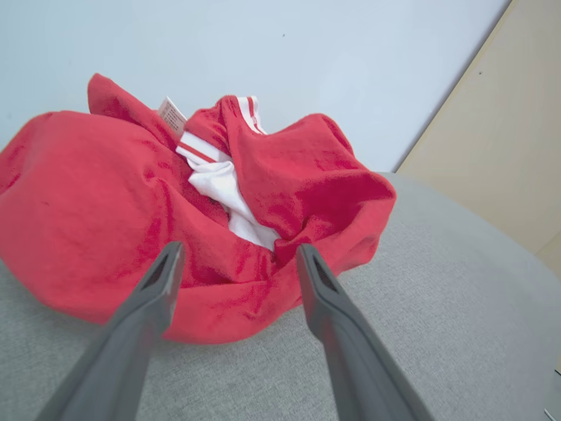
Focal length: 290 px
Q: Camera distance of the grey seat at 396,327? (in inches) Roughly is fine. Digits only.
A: 9
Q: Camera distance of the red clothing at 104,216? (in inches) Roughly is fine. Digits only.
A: 5
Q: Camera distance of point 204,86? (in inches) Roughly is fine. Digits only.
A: 24
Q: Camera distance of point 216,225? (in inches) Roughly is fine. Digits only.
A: 6
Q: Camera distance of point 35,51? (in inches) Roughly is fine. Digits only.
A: 16
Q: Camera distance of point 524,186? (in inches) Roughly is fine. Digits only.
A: 38
